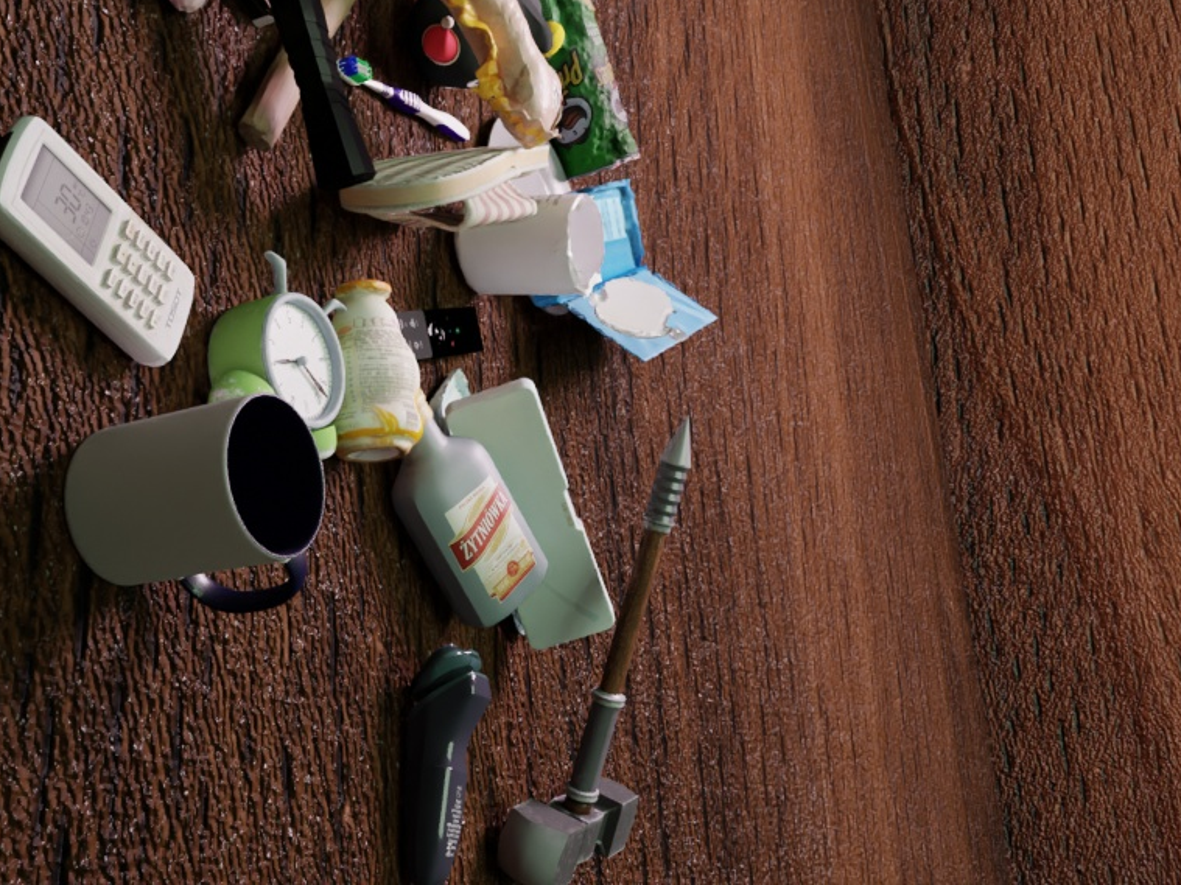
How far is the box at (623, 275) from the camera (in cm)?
124.4
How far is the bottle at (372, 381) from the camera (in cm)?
87.9
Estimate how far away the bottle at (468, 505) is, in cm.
94.0
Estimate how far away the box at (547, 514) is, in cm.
102.7
